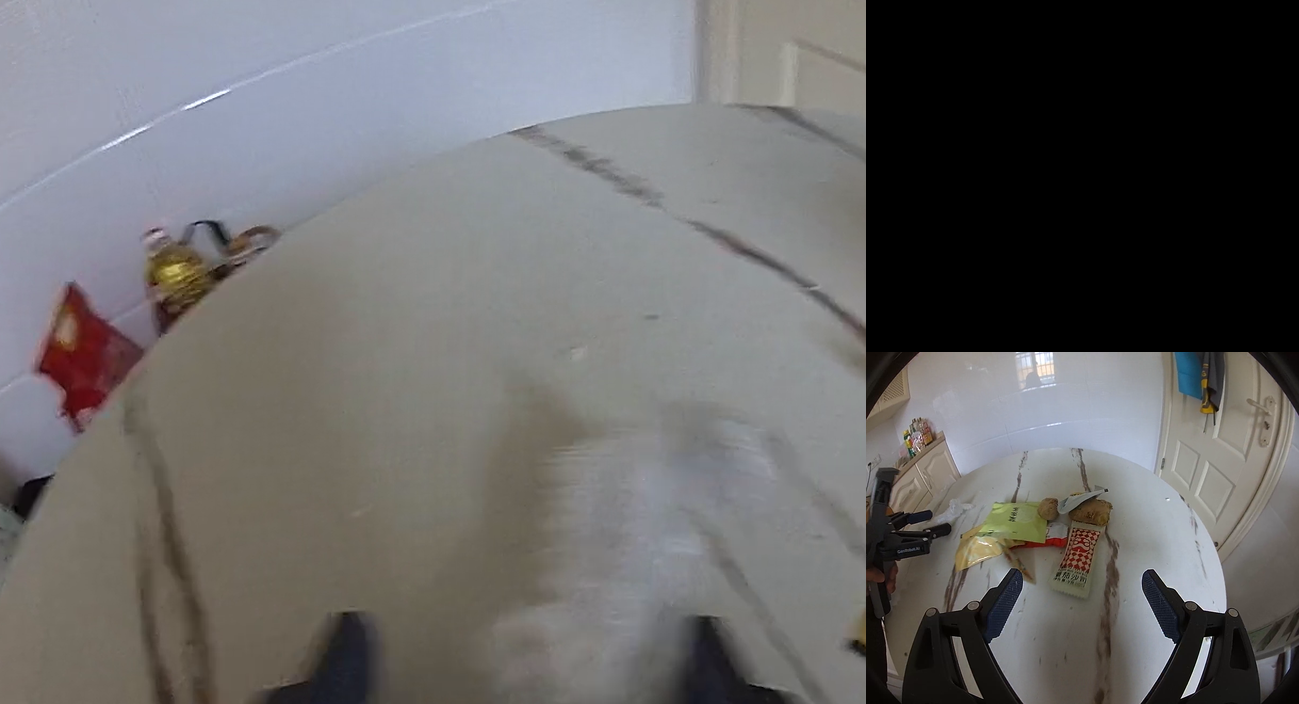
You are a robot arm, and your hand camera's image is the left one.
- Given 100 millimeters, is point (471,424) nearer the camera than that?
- Nope.
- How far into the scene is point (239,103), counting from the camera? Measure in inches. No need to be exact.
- It's 39 inches away.
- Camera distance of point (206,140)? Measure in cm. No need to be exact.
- About 98 centimeters from the camera.
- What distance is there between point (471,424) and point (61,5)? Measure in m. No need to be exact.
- I get 0.95 meters.
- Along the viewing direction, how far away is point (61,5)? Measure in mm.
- Depth: 762 millimeters.
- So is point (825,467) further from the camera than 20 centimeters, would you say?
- Nope.
